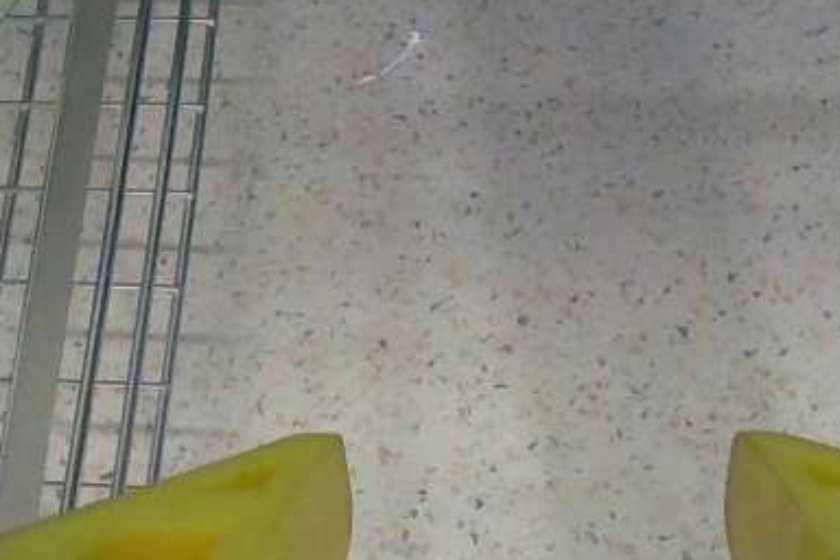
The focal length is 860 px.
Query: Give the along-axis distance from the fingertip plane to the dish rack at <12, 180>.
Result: 20.3 centimeters
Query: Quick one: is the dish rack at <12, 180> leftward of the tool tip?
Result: yes
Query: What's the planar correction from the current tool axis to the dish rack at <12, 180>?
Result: left by 18.7 centimeters / down by 7.1 centimeters
